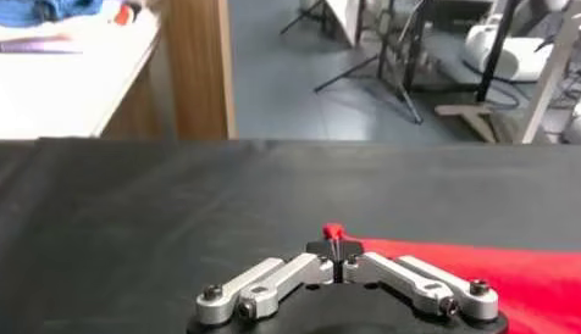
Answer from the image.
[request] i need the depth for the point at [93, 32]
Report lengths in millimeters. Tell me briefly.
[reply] The point at [93, 32] sits 617 millimeters from the camera.
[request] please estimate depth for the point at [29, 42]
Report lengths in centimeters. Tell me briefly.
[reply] Looking through the camera, the point at [29, 42] is about 58.4 centimeters away.
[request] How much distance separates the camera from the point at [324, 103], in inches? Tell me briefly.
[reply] Relative to the camera, the point at [324, 103] sits at a depth of 86.8 inches.
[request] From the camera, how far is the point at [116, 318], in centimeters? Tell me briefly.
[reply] The point at [116, 318] appears at a camera distance of 26.6 centimeters.
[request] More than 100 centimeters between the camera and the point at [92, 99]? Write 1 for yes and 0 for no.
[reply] 0
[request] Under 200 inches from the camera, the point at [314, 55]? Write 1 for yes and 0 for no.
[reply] 1
